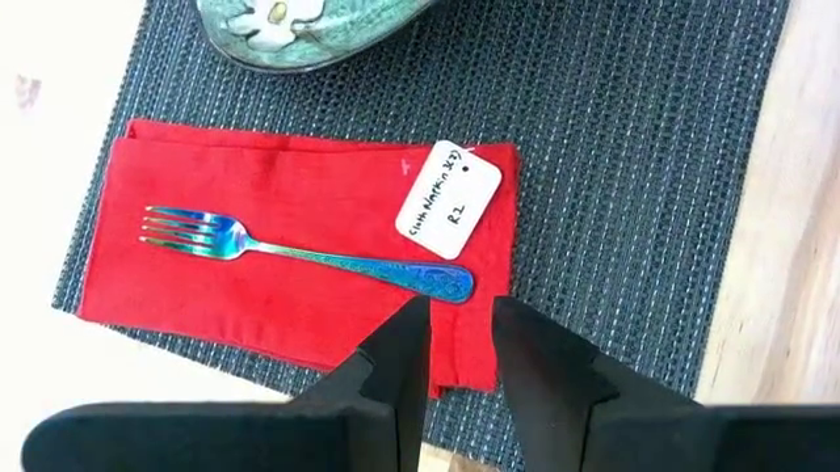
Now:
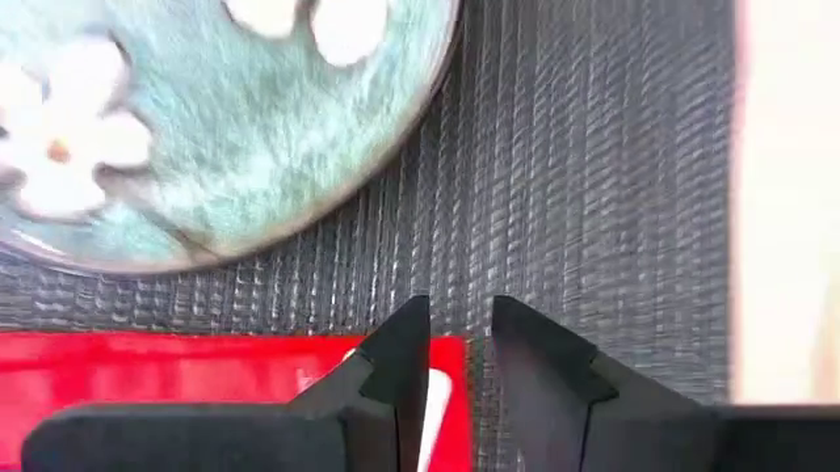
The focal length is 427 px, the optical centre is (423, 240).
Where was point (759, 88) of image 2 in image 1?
[801, 31]
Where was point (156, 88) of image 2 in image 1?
out of view
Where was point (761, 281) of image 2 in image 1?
[768, 183]
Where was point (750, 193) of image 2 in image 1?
[773, 114]
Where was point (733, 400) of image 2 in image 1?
[723, 269]
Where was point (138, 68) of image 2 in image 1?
out of view
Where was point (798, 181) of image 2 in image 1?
[821, 109]
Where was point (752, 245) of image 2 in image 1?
[766, 155]
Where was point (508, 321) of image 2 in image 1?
on the gripper
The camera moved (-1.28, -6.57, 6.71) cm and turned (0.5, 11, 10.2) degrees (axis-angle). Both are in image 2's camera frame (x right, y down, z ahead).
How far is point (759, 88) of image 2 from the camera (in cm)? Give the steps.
In image 1: (801, 31)
Lens distortion: small
With the camera's turn undone = (801, 31) rotated by (-0.5, -11, -10.2) degrees = (639, 12)
Shift in x = 639 - 759 = -120 px
Pixels from centre = 639 - 423 = 216 px
Depth = (focal length · move right - pixels from centre · move ahead) / shift = (427 · (-1.28) - 216 · 6.71) / (-120) = (-546.56 - 1449.36) / (-120) = -1995.92 / (-120) = 16.6 cm
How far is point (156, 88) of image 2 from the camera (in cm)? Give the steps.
In image 1: out of view, so can't triangulate
Depth ≈ 15.9 cm
